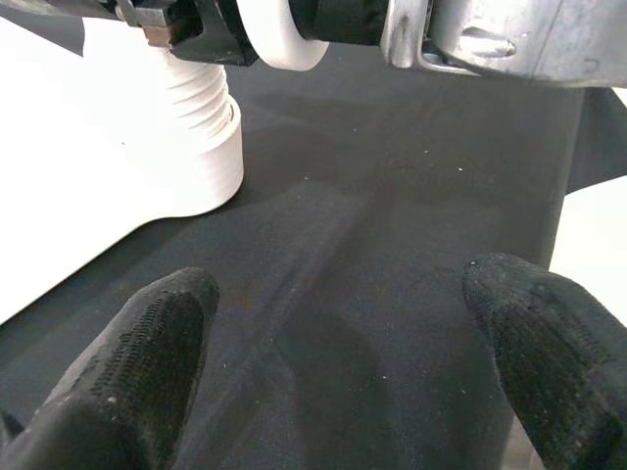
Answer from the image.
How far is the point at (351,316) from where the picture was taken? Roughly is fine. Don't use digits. one hundred sixty-four millimetres
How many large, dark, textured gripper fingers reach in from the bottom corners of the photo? Two fingers
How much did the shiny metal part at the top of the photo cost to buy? I can't tell what it cost, because a photo doesn't show that.
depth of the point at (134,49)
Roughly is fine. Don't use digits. one hundred twenty-nine millimetres
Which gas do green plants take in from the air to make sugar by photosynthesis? Green plants take in carbon dioxide for photosynthesis.
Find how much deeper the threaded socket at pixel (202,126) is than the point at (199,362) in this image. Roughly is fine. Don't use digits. seventy-five millimetres
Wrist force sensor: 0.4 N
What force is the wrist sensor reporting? 0.4 N
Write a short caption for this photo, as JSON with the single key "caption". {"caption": "White plastic and shiny metal parts over a dark, dusty surface"}
